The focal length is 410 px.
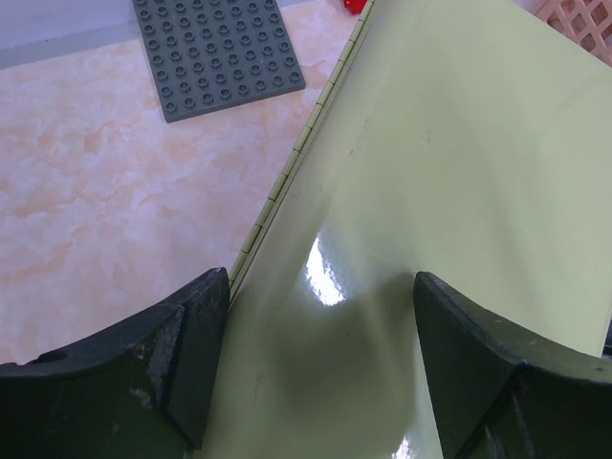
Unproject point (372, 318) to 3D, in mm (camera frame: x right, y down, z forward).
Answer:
(23, 31, 143)

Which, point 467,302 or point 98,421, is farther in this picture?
point 467,302

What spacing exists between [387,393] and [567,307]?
8.7cm

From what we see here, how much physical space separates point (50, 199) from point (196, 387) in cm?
30.5

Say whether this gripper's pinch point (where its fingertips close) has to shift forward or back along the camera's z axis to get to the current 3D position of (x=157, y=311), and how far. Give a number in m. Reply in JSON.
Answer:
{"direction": "back", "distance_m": 0.046}

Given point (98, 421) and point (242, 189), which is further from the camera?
point (242, 189)

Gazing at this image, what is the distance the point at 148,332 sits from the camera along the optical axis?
3.49 inches

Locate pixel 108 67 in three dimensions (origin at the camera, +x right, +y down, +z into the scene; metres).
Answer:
(-0.178, -0.146, 0.375)

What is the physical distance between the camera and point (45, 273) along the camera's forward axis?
33.3cm

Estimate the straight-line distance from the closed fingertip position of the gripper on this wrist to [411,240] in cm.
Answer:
3.7

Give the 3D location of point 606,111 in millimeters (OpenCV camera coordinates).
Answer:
(138, -54, 184)

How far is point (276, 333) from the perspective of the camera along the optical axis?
135 mm

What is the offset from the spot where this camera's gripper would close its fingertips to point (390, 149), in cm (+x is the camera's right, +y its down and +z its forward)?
(2.6, -4.9, 0.3)

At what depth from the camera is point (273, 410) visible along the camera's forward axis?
5.20 inches

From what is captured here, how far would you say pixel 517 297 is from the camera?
0.524ft

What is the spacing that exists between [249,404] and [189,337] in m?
0.038

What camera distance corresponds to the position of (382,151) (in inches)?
5.95

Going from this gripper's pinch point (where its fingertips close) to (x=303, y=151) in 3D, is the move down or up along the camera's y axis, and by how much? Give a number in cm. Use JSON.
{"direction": "up", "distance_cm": 5.1}

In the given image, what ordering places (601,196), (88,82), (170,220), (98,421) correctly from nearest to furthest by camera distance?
(98,421), (601,196), (170,220), (88,82)

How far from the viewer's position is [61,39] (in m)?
0.386

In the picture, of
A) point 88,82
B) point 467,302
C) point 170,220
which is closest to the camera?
point 467,302

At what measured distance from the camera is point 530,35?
17.6 cm

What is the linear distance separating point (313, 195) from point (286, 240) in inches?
0.72

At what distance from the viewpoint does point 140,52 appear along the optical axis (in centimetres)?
38.1

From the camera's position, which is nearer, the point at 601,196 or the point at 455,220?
the point at 455,220

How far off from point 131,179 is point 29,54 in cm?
15.7

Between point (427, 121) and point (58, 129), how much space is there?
33.2 centimetres
